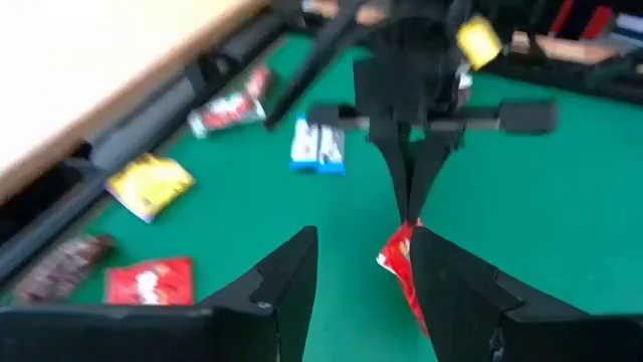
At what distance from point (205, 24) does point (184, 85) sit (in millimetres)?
179

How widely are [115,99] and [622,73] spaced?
76.0 centimetres

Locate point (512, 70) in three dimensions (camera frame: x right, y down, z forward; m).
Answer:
(0.296, -0.178, 0.507)

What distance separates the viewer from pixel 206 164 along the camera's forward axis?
0.40 m

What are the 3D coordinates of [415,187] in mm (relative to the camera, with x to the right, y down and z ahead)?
(72, 3, 256)

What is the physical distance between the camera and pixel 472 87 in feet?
1.64

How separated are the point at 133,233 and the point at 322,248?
0.20 m

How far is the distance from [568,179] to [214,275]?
408 millimetres

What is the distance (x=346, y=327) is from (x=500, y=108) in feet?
0.68

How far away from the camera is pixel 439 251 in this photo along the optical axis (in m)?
0.08

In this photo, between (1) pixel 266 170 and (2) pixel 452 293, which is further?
(1) pixel 266 170

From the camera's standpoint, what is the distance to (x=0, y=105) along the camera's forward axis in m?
0.46

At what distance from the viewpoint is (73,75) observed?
0.51 m

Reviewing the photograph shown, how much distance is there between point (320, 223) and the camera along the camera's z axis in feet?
1.13

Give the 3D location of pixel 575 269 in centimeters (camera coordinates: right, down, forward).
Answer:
(23.9, 8.2, 30.7)

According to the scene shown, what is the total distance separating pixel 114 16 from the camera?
654 millimetres

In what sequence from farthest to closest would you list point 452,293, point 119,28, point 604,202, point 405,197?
1. point 119,28
2. point 604,202
3. point 405,197
4. point 452,293

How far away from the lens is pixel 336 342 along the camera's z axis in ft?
0.88

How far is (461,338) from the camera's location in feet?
0.22

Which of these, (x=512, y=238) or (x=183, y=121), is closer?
(x=512, y=238)

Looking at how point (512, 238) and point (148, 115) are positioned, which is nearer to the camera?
point (512, 238)

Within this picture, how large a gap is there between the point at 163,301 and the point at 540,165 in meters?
0.44

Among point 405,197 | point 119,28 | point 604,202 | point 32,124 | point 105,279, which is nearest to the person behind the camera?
point 405,197
